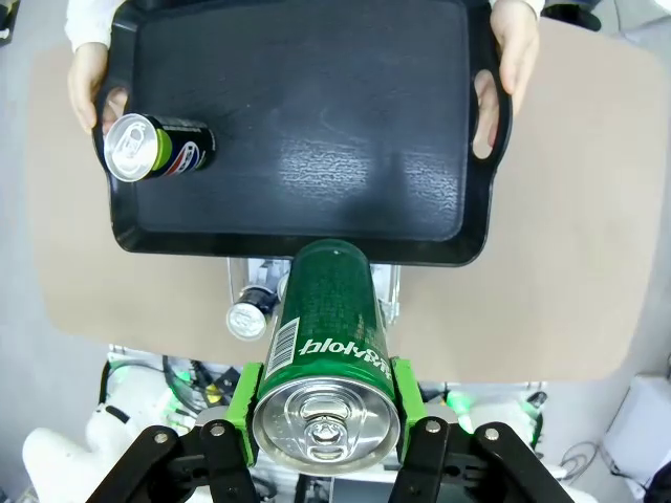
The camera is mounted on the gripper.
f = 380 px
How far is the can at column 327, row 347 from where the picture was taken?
11.6 cm
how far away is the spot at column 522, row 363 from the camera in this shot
58.2 cm
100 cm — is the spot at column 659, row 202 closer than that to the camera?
Yes
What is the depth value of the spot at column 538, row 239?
51.9 cm
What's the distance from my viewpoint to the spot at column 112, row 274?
60.6 cm
